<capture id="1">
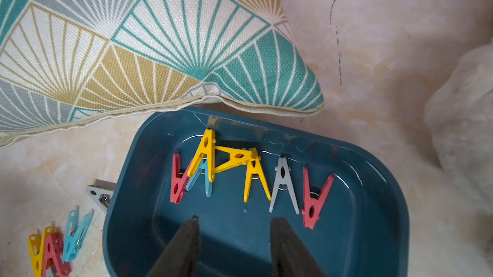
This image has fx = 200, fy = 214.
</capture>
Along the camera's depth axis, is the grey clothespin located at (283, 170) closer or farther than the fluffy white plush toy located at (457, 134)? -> farther
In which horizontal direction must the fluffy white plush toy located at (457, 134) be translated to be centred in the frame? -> left
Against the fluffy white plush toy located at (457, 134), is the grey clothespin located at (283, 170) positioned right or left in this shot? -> left
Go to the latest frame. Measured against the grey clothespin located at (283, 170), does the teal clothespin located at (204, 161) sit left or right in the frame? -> left
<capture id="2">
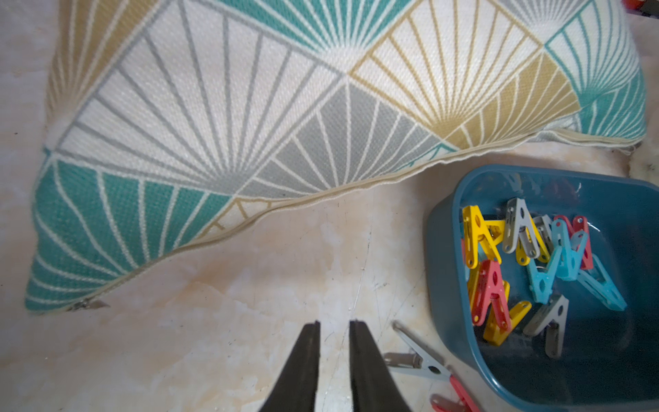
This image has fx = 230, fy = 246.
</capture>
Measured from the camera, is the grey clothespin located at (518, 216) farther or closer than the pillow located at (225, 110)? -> farther
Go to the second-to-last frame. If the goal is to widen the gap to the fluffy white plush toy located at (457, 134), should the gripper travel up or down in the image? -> down
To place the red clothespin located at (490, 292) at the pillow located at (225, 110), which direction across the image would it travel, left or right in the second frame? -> left
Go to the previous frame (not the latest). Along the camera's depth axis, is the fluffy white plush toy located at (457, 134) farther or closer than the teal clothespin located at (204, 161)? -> closer
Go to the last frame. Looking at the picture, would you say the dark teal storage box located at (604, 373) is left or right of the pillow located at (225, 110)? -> right
